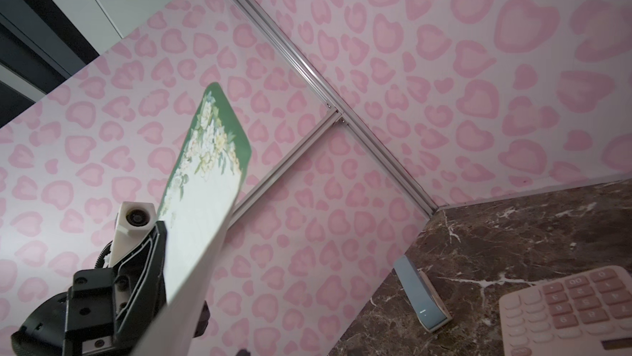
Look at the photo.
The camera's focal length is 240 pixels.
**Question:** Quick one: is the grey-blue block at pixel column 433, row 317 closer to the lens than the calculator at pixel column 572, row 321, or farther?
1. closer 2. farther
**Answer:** 2. farther

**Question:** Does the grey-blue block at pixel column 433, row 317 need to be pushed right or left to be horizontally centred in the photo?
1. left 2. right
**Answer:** 1. left

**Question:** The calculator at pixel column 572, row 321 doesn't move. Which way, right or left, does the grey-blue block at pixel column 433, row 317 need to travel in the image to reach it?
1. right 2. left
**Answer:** 1. right

